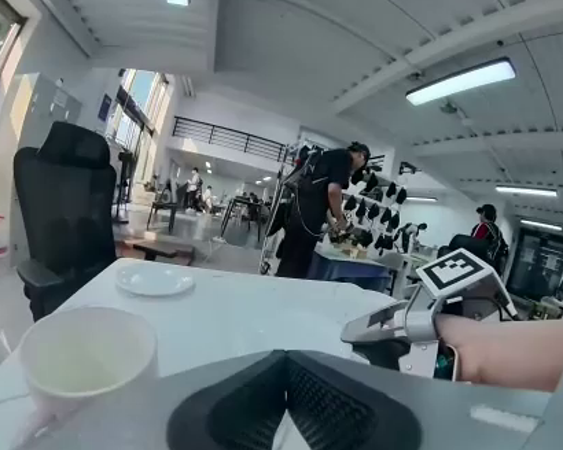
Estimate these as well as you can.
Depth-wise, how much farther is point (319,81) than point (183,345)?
2525 mm
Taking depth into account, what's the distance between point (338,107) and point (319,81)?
528 mm
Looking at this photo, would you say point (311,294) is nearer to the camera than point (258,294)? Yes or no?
no
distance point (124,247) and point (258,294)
2654 mm
